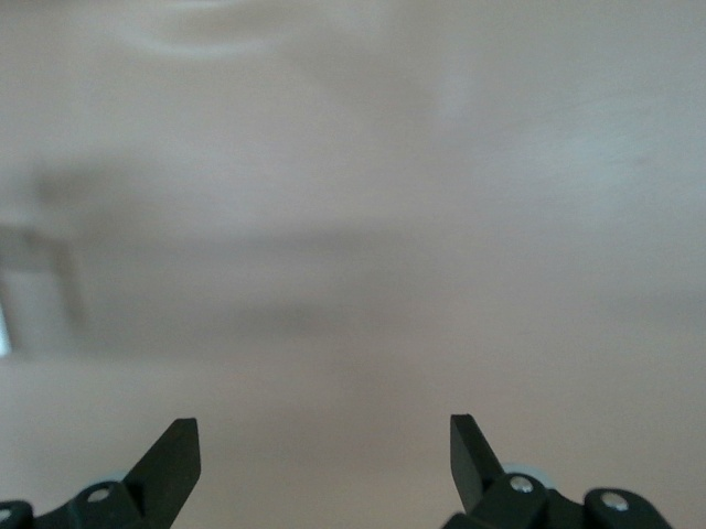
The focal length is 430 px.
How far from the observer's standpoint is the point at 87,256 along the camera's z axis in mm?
576

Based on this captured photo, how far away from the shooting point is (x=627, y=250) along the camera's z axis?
43.7 cm

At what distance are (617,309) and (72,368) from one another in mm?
707

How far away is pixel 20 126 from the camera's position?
570 mm

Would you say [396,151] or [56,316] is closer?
[396,151]

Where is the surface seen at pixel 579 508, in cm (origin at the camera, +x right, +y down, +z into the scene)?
(5.4, 5.8, 10.1)

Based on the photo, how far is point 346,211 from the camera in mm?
492

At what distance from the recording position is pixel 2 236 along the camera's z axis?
602mm

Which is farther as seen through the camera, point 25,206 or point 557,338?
point 25,206

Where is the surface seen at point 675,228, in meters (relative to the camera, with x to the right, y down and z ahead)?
(0.322, -0.038, 0.425)

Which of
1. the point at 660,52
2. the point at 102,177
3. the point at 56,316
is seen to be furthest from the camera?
the point at 56,316

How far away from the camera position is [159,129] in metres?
0.53

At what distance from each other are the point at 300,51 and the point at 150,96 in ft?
0.66

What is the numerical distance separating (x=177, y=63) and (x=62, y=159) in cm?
21.0

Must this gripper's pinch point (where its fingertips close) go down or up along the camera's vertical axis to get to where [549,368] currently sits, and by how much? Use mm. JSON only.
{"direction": "down", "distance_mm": 54}

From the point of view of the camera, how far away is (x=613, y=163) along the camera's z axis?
42.8 cm

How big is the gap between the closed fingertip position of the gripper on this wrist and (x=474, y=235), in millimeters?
347

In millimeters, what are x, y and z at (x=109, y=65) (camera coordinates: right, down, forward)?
(-307, -251, 528)

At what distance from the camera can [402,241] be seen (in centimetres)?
48.5

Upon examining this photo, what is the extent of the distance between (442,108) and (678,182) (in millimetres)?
245

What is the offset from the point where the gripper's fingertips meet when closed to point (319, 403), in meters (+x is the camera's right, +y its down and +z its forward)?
(-0.035, 0.114, 0.373)

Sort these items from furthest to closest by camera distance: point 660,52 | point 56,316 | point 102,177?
point 56,316
point 102,177
point 660,52

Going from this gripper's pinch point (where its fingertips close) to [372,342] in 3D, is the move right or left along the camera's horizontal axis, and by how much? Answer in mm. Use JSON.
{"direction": "right", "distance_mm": 30}

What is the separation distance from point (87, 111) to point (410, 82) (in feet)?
1.36

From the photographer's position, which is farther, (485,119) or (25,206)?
(25,206)

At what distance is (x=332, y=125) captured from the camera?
1.578 feet

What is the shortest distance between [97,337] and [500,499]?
631 millimetres
